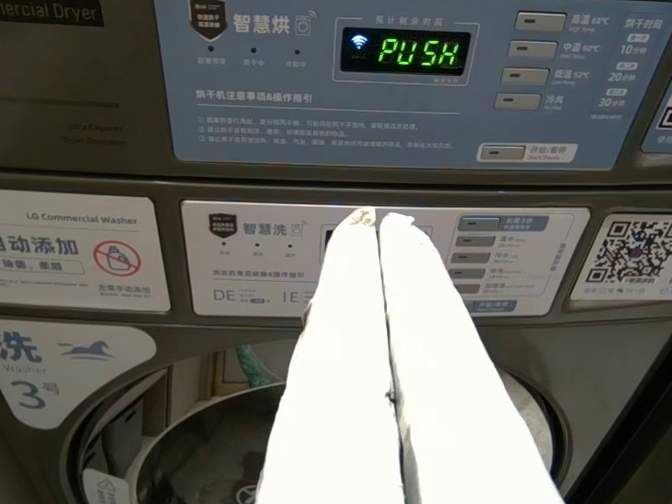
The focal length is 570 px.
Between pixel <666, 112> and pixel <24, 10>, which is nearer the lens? pixel <24, 10>
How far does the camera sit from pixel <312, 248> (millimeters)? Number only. 402
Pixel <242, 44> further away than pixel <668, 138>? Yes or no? no
